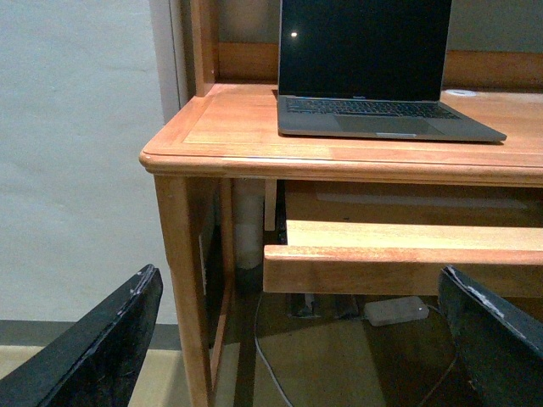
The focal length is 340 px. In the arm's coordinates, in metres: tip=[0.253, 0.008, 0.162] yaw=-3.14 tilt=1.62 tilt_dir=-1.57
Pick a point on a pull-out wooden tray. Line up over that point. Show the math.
Pull-out wooden tray: pixel (361, 237)
Where the gripper would land: below the picture
Gap right in the picture ≈ 0.097 m
Gap up in the picture ≈ 0.249 m
Picture right, in the arm's axes = (cos(yaw), sin(yaw)) = (cos(-3.14), sin(-3.14)) = (-1.000, -0.002)
Picture up, in the arm's axes = (-sin(yaw), cos(yaw)) = (0.002, -1.000)
Move = gap right · picture right + gap up · picture up = 0.097 · (-1.000, -0.002) + 0.249 · (0.002, -1.000) = (-0.097, -0.249) m
Goal = tip + move = (0.253, 0.008) + (-0.097, -0.249) = (0.156, -0.241) m
Distance to move = √((-0.097)² + (-0.249)²) = 0.267 m
Lined up to begin with (within 0.02 m)? 0.267 ≥ 0.02, so no
